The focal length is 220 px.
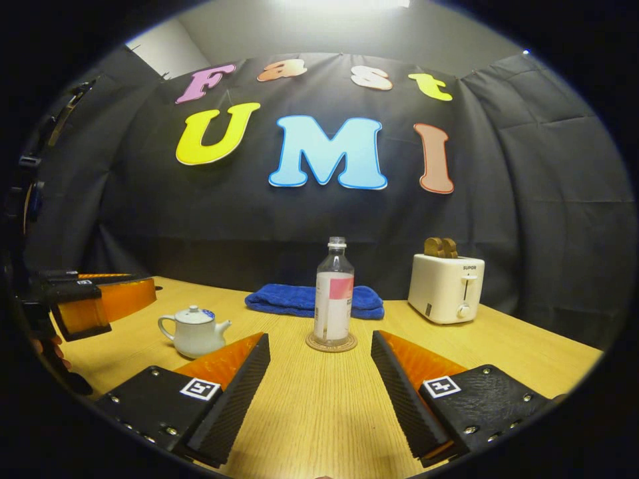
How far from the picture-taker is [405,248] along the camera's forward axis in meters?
0.59

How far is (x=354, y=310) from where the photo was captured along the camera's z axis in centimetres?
44.2

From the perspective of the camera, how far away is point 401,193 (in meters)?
0.59

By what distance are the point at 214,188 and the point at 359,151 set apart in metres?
0.47

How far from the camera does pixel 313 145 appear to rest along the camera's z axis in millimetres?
596

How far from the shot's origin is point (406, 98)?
0.62 m

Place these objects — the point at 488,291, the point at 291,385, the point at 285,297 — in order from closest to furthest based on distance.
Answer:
the point at 291,385, the point at 285,297, the point at 488,291

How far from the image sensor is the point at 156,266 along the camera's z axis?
63.3cm

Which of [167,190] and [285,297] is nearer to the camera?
[285,297]

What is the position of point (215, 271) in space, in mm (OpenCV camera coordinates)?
(-326, 114, 608)

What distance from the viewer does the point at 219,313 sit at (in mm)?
409

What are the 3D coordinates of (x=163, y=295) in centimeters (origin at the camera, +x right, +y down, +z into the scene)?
(-43.3, 17.1, 45.3)

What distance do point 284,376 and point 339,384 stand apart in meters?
0.07

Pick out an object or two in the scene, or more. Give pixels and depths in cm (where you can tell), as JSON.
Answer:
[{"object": "clear water bottle", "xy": [334, 296]}, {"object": "white toaster", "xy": [444, 285], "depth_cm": 36.4}, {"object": "folded blue towel", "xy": [291, 299], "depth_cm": 46.2}, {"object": "teapot", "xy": [194, 331], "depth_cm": 20.5}, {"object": "round coaster", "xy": [331, 345], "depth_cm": 29.3}]

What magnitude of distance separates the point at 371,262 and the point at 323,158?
0.37 m

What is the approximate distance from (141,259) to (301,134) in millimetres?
798

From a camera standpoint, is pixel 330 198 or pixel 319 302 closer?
pixel 319 302

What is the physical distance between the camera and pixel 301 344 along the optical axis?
307 mm
